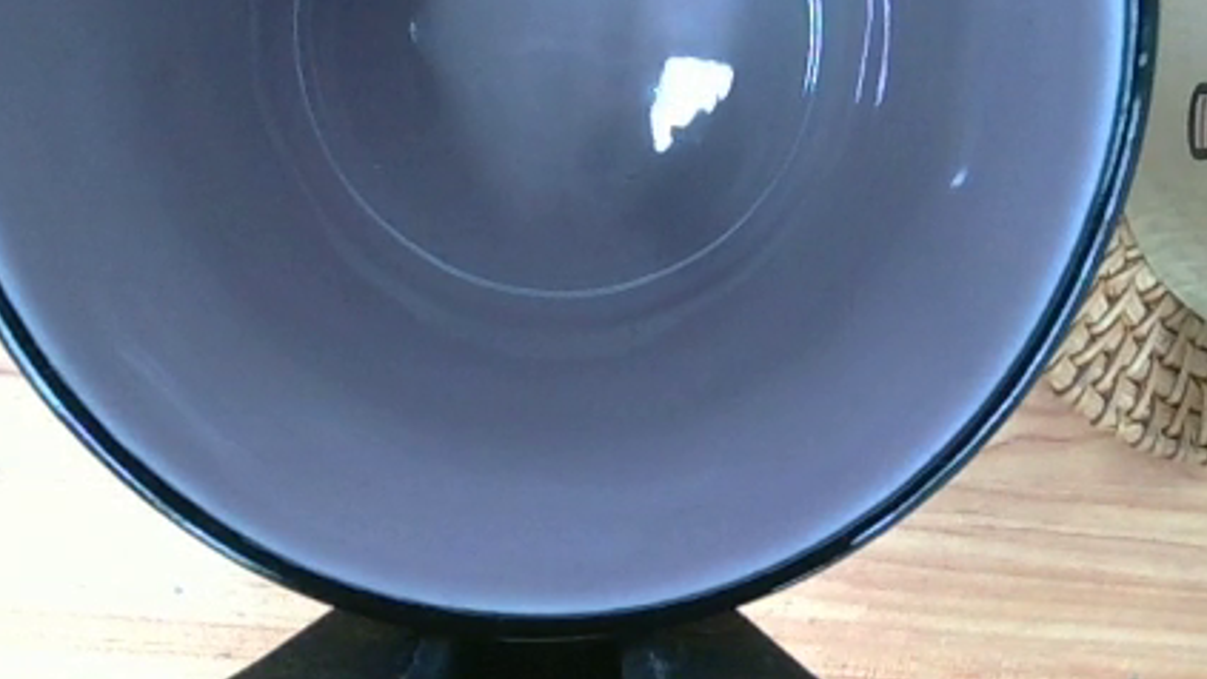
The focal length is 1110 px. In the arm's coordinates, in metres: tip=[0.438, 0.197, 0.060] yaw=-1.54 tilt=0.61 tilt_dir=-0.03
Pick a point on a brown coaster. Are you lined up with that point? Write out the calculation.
Brown coaster: pixel (1162, 378)
Where the gripper would land if lowered straight down: (557, 514)
Error right in the picture ≈ 0.100 m
Error up in the picture ≈ 0.009 m
Picture right, in the arm's axes = (cos(yaw), sin(yaw)) = (cos(-1.54), sin(-1.54)) = (0.031, -1.000)
Picture up, in the arm's axes = (-sin(yaw), cos(yaw)) = (1.000, 0.031)
Move = error right * picture right + error up * picture up = 0.100 * (0.031, -1.000) + 0.009 * (1.000, 0.031) = (0.012, -0.100) m
Goal = tip + move = (0.438, 0.197) + (0.012, -0.100) = (0.450, 0.097) m
Distance to move = sqrt(0.012^2 + (-0.100)^2) = 0.101 m
Lined up (within 0.02 m)? 0.101 >= 0.02, so no
